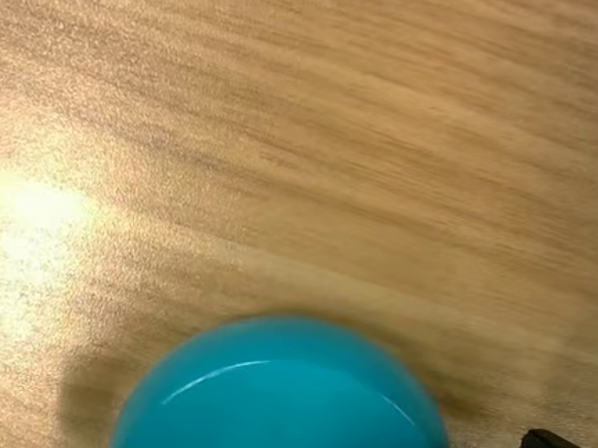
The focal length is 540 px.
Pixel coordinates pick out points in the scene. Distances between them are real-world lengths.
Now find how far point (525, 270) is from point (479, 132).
They're about 1.1 in apart.
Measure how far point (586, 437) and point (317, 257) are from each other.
Looks like 2.5 in.
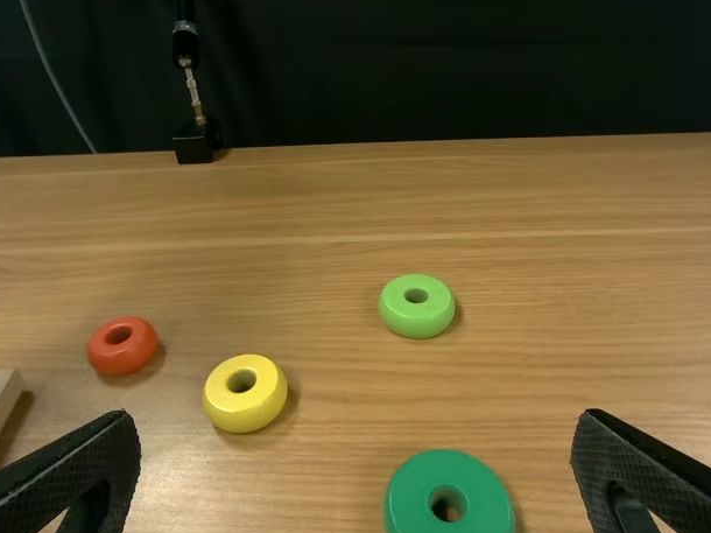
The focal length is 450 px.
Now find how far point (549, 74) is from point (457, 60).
They're about 4.9 in apart.
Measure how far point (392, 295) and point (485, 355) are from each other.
Looks like 2.9 in.
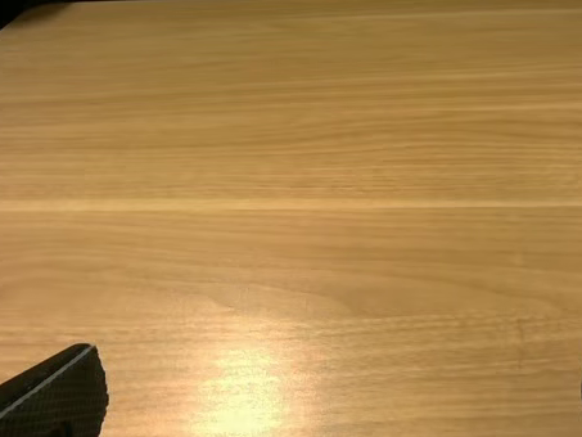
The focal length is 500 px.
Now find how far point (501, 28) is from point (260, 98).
They're about 9.8 in apart.
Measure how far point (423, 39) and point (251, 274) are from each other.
Looks like 12.1 in.
